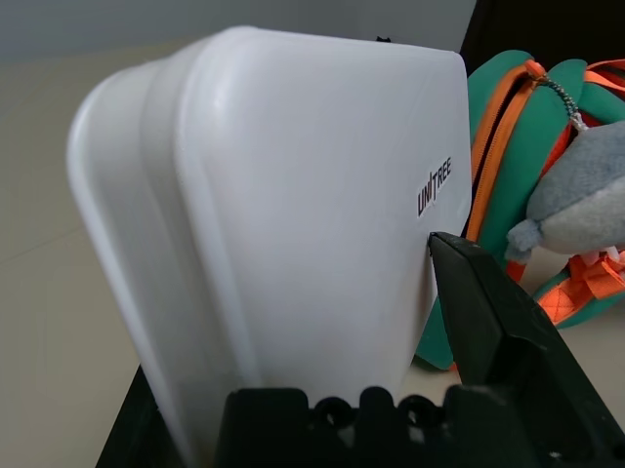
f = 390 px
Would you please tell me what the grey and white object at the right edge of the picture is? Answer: It is a small, soft plush toy.
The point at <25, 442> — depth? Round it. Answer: 25 cm
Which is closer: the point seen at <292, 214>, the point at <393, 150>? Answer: the point seen at <292, 214>
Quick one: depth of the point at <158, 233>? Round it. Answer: 7 cm
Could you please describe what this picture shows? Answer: A glossy white, rounded box-like object is seen close up between black gripper parts, with a green and orange fabric item and a grey plush toy off to the right.
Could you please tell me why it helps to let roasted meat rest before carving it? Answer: Resting helps the meat hold on to its juices when it is cut.
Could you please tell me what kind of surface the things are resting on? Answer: They are on a plain, light beige surface.
